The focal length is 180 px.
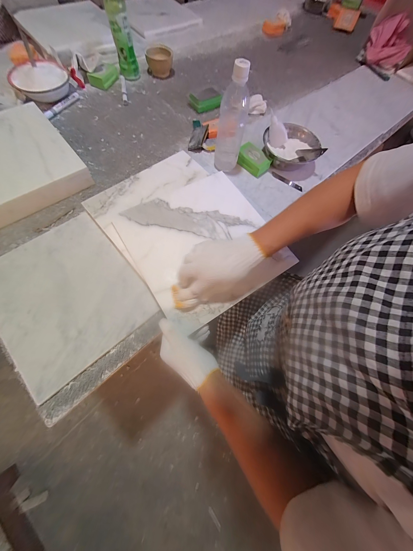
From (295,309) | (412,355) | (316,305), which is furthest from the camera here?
(295,309)

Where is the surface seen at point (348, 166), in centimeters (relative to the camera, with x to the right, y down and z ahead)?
(45.7, -35.0, 58.6)

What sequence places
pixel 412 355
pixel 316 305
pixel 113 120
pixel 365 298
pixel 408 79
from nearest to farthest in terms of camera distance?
pixel 412 355 < pixel 365 298 < pixel 316 305 < pixel 113 120 < pixel 408 79

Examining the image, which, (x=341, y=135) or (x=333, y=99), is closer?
(x=341, y=135)

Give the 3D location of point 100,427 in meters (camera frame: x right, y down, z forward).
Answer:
(-0.568, 0.812, 0.979)

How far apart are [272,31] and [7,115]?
1178 millimetres

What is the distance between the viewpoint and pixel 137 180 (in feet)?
1.495

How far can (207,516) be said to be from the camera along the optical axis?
2.735 ft

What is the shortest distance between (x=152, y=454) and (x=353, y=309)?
3.683 feet

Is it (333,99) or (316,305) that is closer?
(316,305)

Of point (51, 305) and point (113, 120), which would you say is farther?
point (113, 120)

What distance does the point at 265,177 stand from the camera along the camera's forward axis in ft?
1.684

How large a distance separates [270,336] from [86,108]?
0.856 metres

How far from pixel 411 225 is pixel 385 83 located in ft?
3.641

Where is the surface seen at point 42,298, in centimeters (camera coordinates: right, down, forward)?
(-32.1, 4.6, 35.8)

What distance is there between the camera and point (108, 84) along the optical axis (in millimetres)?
601

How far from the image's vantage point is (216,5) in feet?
2.969

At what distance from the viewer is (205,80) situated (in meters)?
0.688

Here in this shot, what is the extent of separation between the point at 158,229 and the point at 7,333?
0.338 meters

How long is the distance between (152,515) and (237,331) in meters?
0.956

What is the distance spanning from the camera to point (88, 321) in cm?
35.0

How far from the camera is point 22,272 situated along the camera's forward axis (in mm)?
371

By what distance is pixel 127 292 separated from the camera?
38.4 cm
